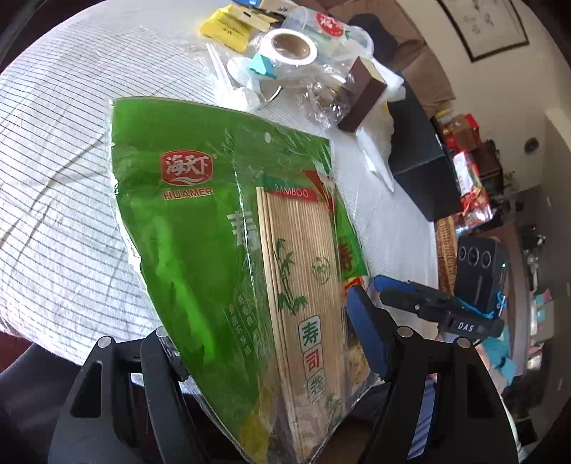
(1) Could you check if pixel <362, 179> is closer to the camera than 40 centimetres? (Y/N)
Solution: Y
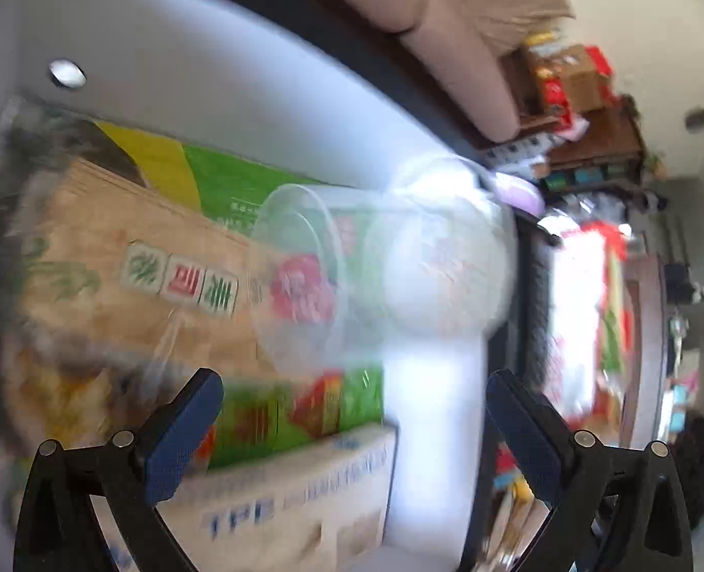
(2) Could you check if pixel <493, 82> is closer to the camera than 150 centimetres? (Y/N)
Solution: Y
